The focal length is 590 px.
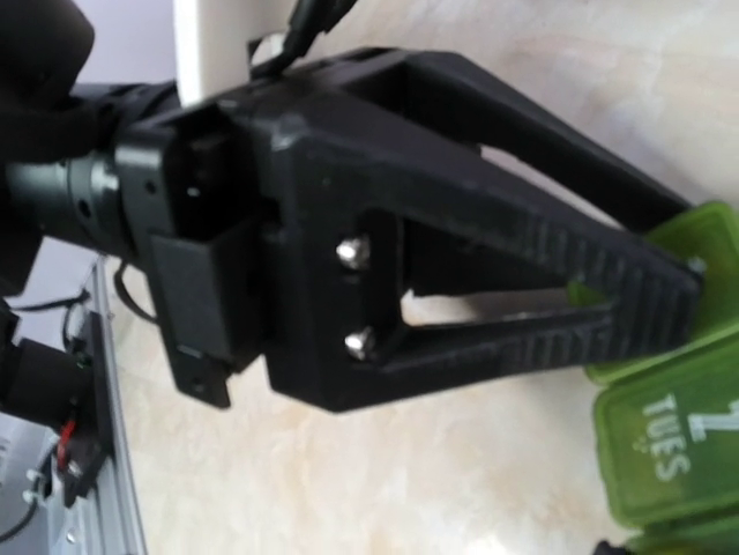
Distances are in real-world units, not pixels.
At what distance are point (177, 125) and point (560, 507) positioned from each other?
120 mm

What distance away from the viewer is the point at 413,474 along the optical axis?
0.17 m

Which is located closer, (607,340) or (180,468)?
(607,340)

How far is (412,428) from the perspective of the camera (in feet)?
0.59

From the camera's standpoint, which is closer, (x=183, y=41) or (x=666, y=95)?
(x=183, y=41)

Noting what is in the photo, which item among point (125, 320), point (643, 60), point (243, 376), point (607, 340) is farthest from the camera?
point (125, 320)

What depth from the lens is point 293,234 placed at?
0.10 metres

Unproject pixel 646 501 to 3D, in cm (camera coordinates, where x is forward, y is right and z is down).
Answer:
(9.6, 5.1, 4.0)

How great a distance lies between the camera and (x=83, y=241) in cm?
16.7

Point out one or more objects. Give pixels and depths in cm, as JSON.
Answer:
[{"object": "organizer", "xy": [664, 439], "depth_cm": 9.7}]

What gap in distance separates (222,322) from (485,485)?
0.09m

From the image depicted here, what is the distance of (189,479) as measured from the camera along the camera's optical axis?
27.3 centimetres

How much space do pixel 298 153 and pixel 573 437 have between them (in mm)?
96

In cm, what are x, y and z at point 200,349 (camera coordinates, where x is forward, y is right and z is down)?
(11.6, -3.3, 1.4)

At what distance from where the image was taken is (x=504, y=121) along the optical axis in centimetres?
13.3

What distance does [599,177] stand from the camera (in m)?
0.13

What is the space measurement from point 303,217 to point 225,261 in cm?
1.6

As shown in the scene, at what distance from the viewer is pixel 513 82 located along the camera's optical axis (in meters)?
0.21
